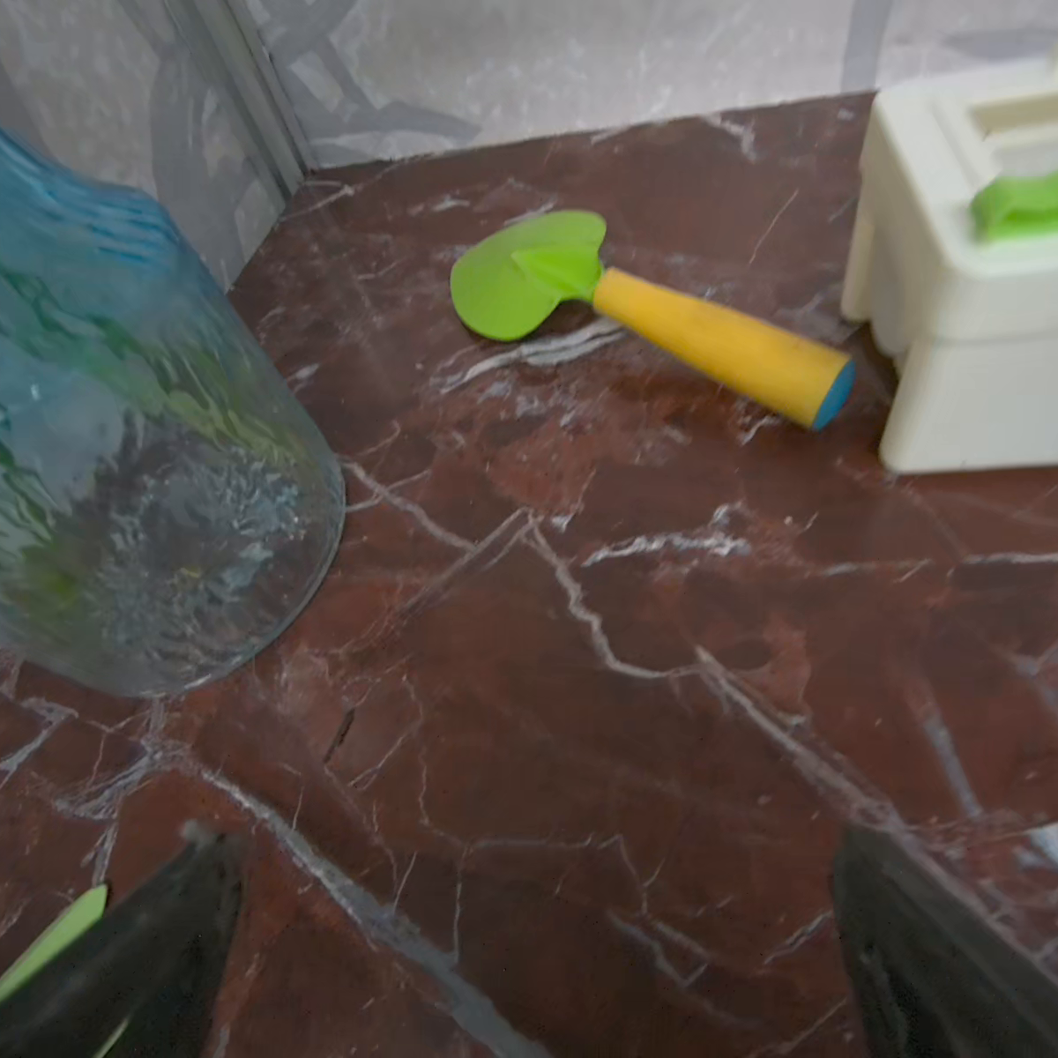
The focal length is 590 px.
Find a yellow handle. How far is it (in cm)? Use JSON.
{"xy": [780, 368], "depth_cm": 20.4}
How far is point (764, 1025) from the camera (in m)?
0.133
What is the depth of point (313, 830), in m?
0.178
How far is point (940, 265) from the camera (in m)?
0.142
